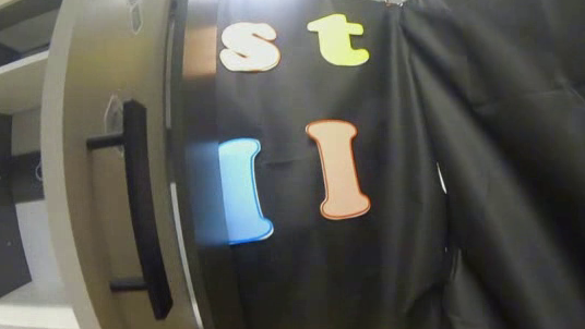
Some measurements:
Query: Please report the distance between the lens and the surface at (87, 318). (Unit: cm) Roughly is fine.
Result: 15 cm
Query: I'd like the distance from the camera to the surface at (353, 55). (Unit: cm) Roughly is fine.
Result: 111 cm
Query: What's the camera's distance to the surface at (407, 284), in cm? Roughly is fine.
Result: 93 cm
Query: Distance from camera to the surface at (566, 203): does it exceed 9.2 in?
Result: yes
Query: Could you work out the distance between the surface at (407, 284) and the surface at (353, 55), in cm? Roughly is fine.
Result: 87 cm
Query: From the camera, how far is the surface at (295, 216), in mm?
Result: 893 mm
